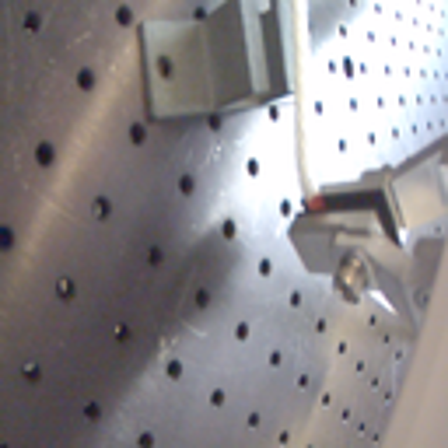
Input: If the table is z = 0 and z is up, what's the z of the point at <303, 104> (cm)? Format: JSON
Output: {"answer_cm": 3.5}
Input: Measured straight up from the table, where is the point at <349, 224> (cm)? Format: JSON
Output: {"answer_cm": 5.5}
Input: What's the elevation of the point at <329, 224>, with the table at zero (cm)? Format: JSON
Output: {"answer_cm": 4.8}
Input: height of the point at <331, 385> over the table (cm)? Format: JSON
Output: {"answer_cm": 0.0}
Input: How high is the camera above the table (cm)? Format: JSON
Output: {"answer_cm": 12.2}
